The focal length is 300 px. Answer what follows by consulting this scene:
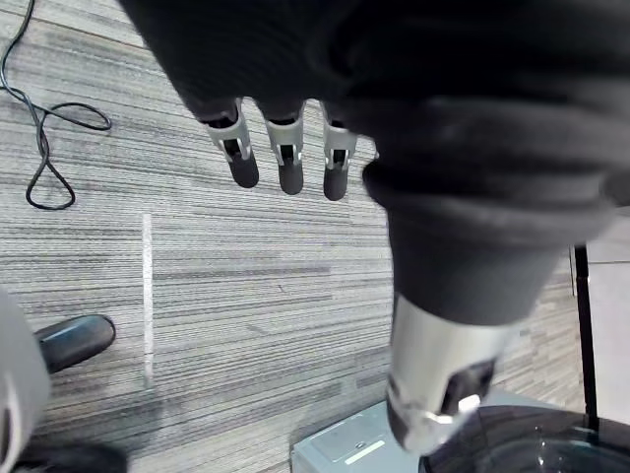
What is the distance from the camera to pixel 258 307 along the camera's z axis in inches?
25.48

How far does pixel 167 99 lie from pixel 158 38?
2.139 feet

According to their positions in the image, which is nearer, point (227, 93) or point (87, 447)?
point (227, 93)

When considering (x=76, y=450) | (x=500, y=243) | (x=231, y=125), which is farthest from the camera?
(x=76, y=450)

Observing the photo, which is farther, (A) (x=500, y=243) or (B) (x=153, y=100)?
(B) (x=153, y=100)

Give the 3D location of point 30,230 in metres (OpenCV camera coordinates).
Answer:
(-0.462, -0.025, 0.466)

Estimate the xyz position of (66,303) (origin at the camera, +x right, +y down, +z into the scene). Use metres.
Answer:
(-0.415, 0.093, 0.481)

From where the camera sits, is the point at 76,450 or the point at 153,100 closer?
the point at 76,450

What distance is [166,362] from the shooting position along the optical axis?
0.545 meters

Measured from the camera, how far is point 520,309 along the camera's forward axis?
63mm

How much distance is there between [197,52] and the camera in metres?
0.061

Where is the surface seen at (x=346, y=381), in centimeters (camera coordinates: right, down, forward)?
(6.0, 34.1, 74.5)

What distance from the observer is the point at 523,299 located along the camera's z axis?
6.1cm

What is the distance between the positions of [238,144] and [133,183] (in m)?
0.516

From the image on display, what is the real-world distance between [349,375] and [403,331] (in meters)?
0.748

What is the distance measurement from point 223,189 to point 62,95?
0.302 meters

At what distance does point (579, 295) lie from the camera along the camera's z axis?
1.578 meters

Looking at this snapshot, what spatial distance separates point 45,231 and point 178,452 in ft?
1.450

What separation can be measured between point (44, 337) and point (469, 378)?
1.987 feet

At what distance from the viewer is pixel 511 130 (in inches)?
1.70

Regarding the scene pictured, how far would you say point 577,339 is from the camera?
1539mm

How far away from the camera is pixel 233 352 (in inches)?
23.97

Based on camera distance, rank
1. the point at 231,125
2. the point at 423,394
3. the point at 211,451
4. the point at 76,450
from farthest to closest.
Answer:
the point at 211,451, the point at 76,450, the point at 231,125, the point at 423,394
